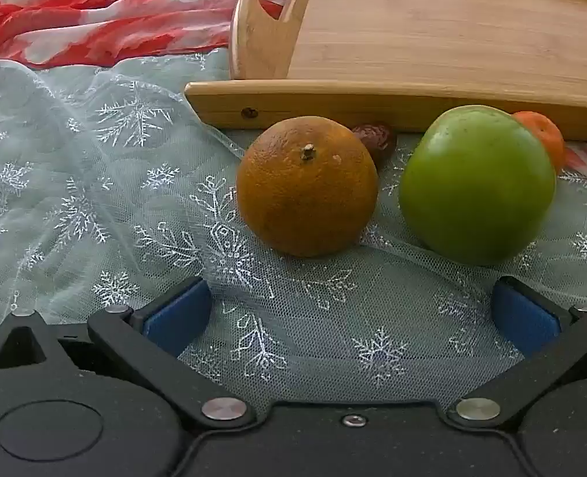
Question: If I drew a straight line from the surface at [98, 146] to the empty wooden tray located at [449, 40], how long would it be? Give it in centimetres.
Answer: 22.4 centimetres

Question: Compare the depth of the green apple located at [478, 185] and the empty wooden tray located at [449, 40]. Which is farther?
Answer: The empty wooden tray is deeper.

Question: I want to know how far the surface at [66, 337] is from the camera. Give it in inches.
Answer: That's 3.5 inches.

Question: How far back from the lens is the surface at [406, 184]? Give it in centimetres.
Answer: It's roughly 14.4 centimetres from the lens.

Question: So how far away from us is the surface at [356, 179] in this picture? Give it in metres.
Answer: That's 0.144 metres.

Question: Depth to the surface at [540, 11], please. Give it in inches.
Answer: About 10.9 inches.

